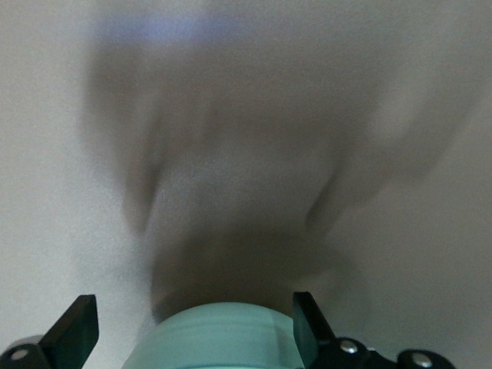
by how far is the green bowl at 217,342 above or below the gripper axis in the wrist cam image
(Unit: centimeters)
=> 1.2cm down
How far does the green bowl at 217,342 sit to either side of the jaws (centimeters)?
=> 1.0cm to the right
